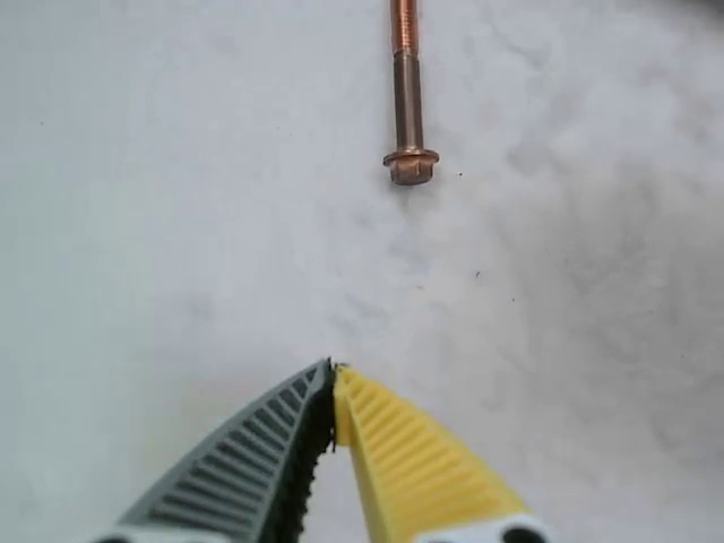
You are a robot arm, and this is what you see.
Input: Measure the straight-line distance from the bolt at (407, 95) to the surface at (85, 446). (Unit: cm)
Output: 22.3 centimeters
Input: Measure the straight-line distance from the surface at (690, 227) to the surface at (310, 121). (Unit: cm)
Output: 14.5 centimeters
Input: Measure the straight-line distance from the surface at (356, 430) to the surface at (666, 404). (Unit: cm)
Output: 13.0 centimeters
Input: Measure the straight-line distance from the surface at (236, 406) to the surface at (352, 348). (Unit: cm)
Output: 6.0 centimeters
